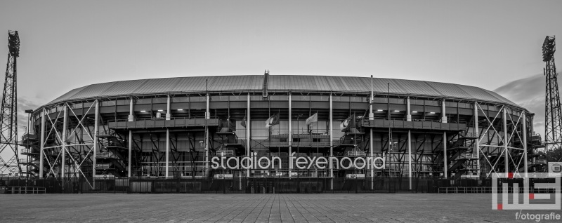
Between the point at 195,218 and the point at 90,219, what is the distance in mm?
3515

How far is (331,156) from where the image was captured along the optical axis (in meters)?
76.5

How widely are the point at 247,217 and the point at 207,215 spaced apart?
1.73m

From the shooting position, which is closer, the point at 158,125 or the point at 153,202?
the point at 153,202

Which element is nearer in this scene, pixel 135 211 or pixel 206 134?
pixel 135 211

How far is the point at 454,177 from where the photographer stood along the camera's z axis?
229 ft

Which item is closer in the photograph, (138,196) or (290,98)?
(138,196)

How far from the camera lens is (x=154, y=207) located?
25953 mm

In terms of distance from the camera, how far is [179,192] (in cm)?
6050

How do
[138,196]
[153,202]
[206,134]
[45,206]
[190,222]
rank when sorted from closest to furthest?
[190,222]
[45,206]
[153,202]
[138,196]
[206,134]

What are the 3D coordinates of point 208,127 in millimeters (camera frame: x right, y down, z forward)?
(-10751, 2337, 78375)

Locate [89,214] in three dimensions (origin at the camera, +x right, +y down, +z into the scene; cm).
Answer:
(-727, 394, 2014)

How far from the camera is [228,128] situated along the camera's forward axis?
77.1m

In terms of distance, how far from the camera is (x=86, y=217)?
19016 mm

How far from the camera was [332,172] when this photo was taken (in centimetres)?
7850

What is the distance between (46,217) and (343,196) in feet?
96.6

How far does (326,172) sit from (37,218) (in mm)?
63075

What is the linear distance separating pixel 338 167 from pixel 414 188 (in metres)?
15.9

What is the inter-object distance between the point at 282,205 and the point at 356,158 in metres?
49.2

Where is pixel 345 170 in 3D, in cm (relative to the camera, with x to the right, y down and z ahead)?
(967, 883, 7888)

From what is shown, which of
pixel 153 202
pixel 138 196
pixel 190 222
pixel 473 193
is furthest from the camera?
pixel 473 193

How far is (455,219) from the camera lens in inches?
701

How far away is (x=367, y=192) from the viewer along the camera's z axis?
6128cm
